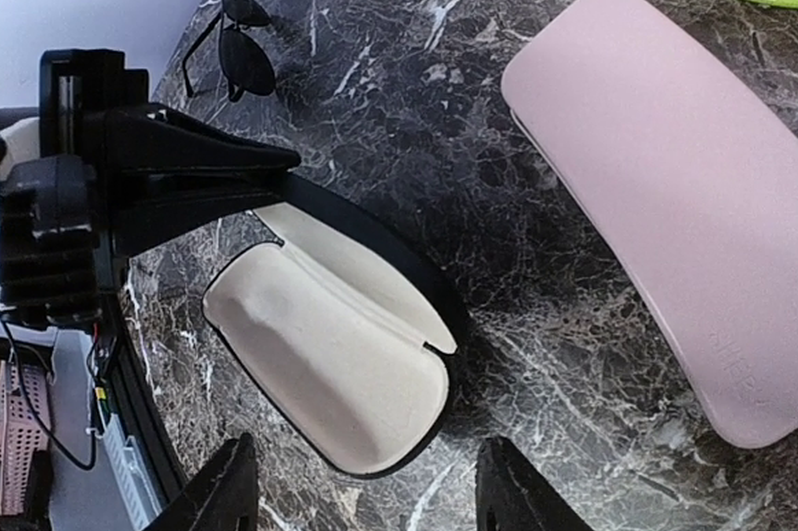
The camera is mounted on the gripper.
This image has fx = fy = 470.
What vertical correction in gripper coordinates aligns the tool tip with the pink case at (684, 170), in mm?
51 up
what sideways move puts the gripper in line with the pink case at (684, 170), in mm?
95 right
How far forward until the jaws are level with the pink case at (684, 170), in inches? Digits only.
2.0
